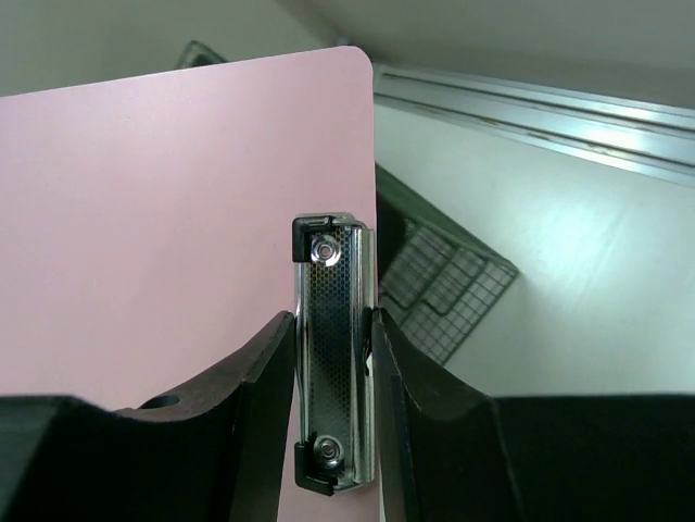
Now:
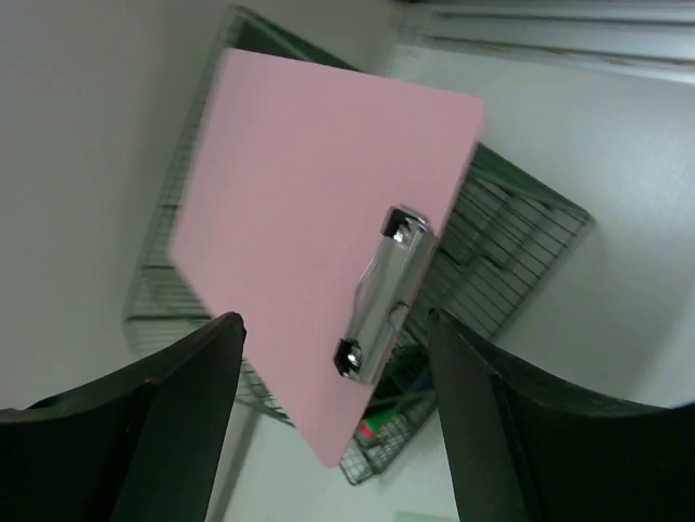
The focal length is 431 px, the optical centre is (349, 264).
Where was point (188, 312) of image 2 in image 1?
hidden
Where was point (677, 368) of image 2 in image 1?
hidden
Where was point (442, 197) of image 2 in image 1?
moved
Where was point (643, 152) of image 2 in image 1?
[564, 217]
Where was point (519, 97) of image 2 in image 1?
[457, 158]
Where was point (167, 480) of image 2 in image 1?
on the gripper
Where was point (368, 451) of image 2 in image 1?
hidden
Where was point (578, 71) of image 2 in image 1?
[508, 140]
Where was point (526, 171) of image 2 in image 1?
[462, 226]
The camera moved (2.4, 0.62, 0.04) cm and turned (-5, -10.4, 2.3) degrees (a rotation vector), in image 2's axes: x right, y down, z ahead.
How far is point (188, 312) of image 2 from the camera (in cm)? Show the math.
Match in image 1: hidden, so can't triangulate
Depth by eye ≈ 58.6 cm
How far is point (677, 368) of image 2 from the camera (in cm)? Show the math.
Match in image 1: hidden, so can't triangulate
Depth by eye ≈ 32.6 cm
